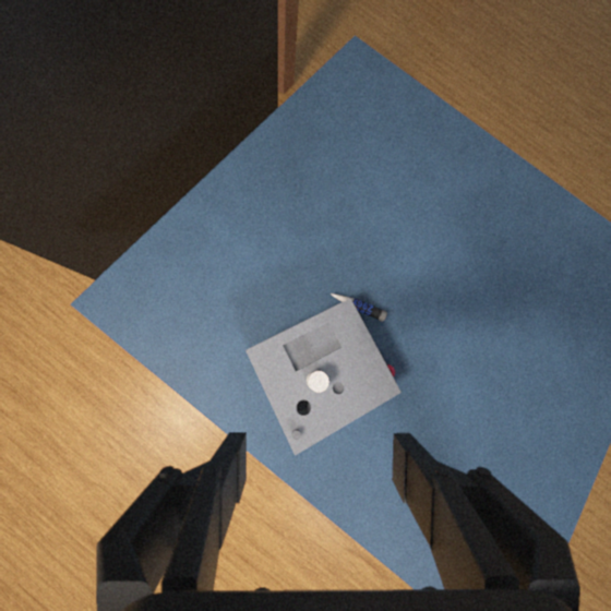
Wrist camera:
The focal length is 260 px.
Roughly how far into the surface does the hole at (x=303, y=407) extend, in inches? 1.3 in.
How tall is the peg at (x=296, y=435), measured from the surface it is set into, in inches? 0.3 in.
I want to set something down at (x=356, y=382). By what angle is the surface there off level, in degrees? 0 deg.
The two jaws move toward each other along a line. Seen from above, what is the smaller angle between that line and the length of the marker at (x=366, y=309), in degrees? 21 deg.
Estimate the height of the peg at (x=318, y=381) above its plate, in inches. 0.9 in.
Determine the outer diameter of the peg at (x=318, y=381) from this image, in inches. 0.9 in.
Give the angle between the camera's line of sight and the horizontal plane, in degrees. 77 deg.
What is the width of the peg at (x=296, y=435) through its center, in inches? 0.4 in.
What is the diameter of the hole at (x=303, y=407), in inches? 0.7 in.
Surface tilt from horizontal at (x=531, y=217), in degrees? 0 deg.
